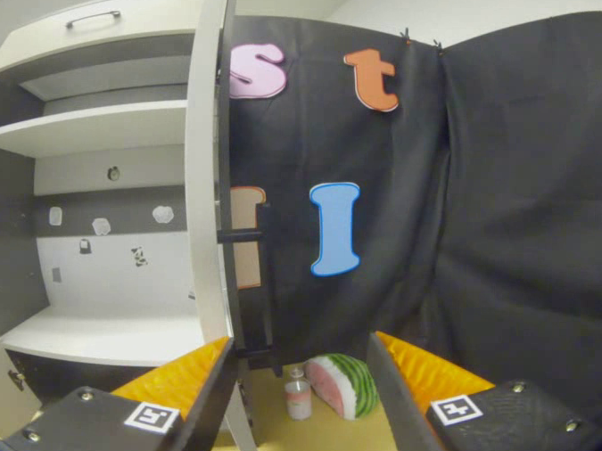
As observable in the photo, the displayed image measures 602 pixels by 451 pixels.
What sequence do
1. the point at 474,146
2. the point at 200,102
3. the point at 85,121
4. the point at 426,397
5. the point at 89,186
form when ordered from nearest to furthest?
the point at 426,397 < the point at 200,102 < the point at 85,121 < the point at 89,186 < the point at 474,146

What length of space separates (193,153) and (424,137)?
86.1 cm

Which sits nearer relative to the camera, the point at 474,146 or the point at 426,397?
the point at 426,397

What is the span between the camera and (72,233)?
0.52m

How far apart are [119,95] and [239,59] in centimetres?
34.4

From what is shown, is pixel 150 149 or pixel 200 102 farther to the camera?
pixel 150 149

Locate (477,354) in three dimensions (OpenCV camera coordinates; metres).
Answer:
(0.544, 0.452, 0.676)

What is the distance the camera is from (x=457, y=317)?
0.76 m

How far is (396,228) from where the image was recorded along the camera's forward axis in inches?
31.44

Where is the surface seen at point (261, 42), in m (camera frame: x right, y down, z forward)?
(-0.112, -0.601, 0.665)

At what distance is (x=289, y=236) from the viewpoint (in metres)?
0.72

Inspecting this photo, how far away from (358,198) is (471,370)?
729mm

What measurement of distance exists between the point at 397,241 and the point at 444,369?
73.5cm

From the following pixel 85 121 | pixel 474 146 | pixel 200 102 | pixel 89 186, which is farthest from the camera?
pixel 474 146

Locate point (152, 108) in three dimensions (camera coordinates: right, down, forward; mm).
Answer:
(-211, -189, 337)

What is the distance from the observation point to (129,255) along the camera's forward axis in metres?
0.57

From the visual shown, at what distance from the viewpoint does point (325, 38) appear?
2.402 ft

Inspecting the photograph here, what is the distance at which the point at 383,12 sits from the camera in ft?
3.85

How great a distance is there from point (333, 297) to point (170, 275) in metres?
0.45

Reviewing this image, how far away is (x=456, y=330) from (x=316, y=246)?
55.5 centimetres

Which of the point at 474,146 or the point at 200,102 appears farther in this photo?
the point at 474,146

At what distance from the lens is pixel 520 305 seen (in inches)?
23.38

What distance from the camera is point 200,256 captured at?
0.424 ft
